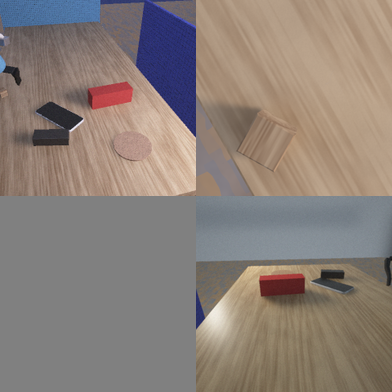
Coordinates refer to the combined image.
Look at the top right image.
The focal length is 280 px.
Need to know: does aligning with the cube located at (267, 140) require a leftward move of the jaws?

Yep

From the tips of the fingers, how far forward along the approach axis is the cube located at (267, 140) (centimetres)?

2.1cm

